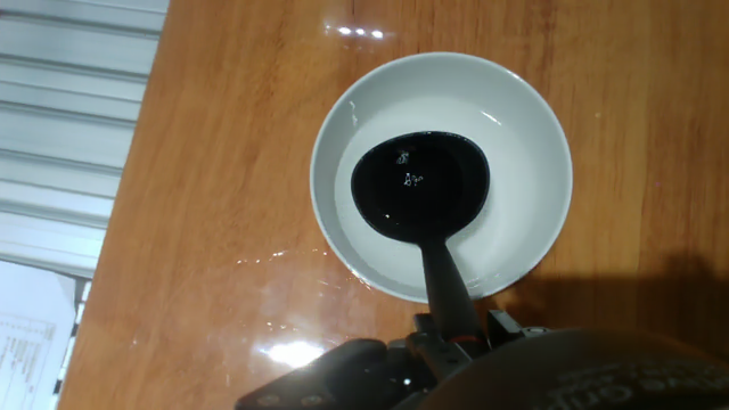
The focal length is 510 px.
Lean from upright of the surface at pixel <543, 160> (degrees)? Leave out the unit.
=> 11
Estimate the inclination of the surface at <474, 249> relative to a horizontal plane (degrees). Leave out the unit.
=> 9
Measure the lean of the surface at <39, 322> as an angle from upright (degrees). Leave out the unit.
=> 90
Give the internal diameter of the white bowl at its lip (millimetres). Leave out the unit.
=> 171
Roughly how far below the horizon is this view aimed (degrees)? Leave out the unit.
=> 76
